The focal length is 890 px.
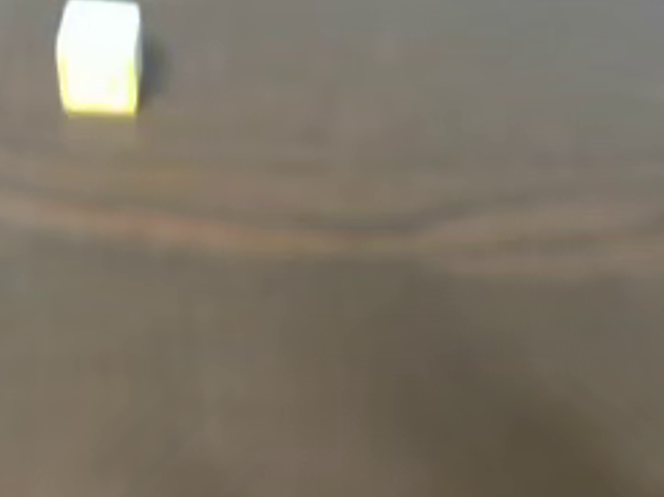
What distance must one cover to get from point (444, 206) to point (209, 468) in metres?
0.144

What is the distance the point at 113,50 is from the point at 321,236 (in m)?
0.108

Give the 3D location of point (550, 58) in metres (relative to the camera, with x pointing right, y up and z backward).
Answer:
(0.097, 0.085, -0.420)

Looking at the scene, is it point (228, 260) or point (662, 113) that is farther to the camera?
point (662, 113)

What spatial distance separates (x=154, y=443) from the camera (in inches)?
10.15

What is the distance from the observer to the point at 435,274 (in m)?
0.319

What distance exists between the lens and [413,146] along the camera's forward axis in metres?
0.367

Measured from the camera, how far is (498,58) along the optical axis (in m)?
0.416

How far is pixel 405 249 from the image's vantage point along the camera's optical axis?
12.84 inches

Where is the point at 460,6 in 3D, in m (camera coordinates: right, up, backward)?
(0.059, 0.113, -0.440)

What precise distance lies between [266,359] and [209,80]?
145mm

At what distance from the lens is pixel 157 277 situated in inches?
11.89

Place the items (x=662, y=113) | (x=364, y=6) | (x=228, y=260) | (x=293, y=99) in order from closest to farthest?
(x=228, y=260)
(x=293, y=99)
(x=662, y=113)
(x=364, y=6)

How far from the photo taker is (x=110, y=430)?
0.848ft

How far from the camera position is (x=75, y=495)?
0.243 meters

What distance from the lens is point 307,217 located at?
33.1cm

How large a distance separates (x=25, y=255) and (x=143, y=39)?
0.439 ft

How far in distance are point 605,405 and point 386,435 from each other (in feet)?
0.242

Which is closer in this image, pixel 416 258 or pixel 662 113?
pixel 416 258

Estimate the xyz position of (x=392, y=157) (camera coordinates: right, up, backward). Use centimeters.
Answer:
(2.3, 3.5, -36.0)

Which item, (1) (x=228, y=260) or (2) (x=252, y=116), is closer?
(1) (x=228, y=260)

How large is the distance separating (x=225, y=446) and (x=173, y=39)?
0.674ft

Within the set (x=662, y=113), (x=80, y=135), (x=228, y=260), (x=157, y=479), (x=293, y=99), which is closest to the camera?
(x=157, y=479)
